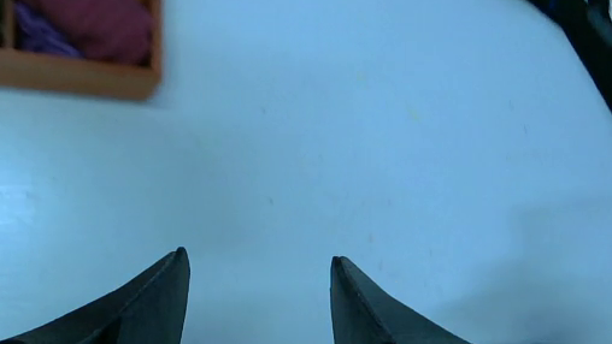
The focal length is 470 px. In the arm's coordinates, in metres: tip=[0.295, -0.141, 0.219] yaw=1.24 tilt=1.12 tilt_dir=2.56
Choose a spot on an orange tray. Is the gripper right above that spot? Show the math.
Orange tray: at (28, 75)
Going straight down, the gripper lands at: (131, 277)
Gap right in the image: about -0.078 m
Gap up in the image: about 0.121 m
Image right, in the arm's axes = (cos(yaw), sin(yaw)) = (cos(1.24), sin(1.24)) = (0.325, 0.946)
Image up, in the arm's axes = (-sin(yaw), cos(yaw)) = (-0.946, 0.325)
Move = gap right * image right + gap up * image up = -0.078 * (0.325, 0.946) + 0.121 * (-0.946, 0.325) = (-0.140, -0.034) m
Target = tip + move = (0.295, -0.141) + (-0.140, -0.034) = (0.155, -0.175) m
Length of the move = sqrt((-0.140)^2 + (-0.034)^2) = 0.144 m
Lined up (within 0.02 m)? 0.144 >= 0.02, so no
